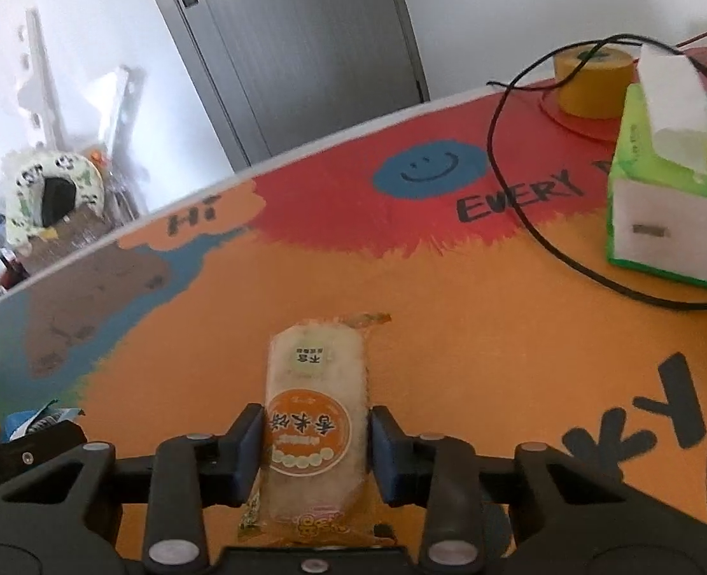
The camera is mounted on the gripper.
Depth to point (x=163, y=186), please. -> Estimated at 181.5 cm.
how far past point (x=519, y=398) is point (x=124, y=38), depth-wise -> That's about 122.5 cm.
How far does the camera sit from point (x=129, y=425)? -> Roughly 24.9 cm.
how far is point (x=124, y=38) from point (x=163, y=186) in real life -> Estimated: 64.0 cm.
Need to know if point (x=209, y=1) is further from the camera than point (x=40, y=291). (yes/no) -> Yes
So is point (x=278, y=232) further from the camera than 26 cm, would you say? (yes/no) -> Yes
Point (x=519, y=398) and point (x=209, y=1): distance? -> Roughly 175.9 cm in a straight line.
